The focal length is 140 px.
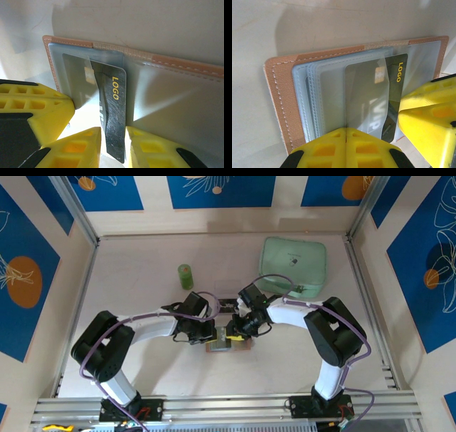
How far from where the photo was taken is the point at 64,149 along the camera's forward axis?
6.6 centimetres

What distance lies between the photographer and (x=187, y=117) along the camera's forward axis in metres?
0.067

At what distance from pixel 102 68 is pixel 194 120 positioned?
0.056 m

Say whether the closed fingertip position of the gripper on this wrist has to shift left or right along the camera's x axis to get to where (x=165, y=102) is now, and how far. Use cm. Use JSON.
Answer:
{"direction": "right", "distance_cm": 2.7}

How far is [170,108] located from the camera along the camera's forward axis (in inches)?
2.81

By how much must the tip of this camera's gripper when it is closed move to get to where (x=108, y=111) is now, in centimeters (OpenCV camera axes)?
(-0.3, -1.5, 0.1)

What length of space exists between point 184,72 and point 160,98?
0.061ft

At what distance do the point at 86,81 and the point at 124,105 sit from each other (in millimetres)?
32

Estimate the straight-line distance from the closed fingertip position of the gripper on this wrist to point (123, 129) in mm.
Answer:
7

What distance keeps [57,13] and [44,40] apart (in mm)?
33

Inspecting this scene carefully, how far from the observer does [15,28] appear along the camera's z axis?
0.541 ft

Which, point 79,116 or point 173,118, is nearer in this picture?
point 173,118

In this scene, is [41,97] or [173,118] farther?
[41,97]

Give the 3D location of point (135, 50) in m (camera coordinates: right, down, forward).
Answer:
(0.013, -0.018, 0.073)

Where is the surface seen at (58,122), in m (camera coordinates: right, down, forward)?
(-0.041, 0.030, 0.105)

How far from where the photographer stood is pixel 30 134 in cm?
9.1

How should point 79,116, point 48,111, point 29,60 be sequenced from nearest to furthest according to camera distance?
point 48,111, point 79,116, point 29,60

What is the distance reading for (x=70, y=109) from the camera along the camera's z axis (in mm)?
116

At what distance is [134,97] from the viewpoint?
8.3 cm

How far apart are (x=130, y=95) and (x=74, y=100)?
0.192 ft

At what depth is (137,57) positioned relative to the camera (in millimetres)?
74

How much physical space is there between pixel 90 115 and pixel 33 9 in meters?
0.107

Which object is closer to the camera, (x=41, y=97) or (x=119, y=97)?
(x=119, y=97)

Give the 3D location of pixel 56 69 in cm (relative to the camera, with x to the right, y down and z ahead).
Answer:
(-4.6, -1.2, 11.6)

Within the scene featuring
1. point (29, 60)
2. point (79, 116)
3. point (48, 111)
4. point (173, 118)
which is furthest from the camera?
point (29, 60)

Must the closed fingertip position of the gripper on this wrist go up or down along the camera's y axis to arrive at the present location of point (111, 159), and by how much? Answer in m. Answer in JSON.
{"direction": "down", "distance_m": 0.047}

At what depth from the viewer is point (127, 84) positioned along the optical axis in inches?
3.20
